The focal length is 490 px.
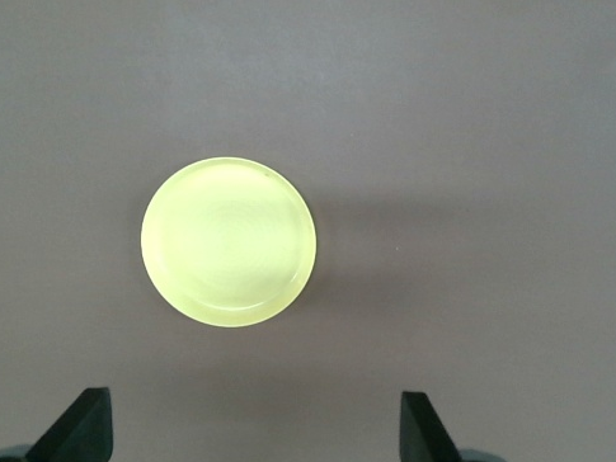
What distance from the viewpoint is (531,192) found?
534 millimetres

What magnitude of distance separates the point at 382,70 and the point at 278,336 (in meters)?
0.312

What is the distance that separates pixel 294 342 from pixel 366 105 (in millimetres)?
273

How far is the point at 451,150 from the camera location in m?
0.524

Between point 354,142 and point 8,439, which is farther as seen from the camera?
point 8,439

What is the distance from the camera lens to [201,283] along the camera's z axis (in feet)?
1.783

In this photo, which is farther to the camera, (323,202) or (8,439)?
(8,439)

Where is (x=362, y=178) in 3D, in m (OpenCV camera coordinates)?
(0.058, -0.056, 0.528)

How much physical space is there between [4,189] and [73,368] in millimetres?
218

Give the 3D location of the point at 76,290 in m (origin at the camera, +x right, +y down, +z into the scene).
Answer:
(-0.261, 0.067, 0.545)

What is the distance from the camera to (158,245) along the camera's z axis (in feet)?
1.732

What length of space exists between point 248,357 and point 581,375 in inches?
15.12

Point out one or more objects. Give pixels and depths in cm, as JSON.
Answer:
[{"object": "yellow plate", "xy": [229, 243], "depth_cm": 53.5}]

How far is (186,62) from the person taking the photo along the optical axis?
50.1 cm

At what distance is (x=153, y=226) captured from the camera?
52.2 cm

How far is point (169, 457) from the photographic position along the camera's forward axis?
58.8 centimetres

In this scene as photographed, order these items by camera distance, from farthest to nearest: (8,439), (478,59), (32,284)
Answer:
1. (8,439)
2. (32,284)
3. (478,59)

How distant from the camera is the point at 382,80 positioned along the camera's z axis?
509 mm
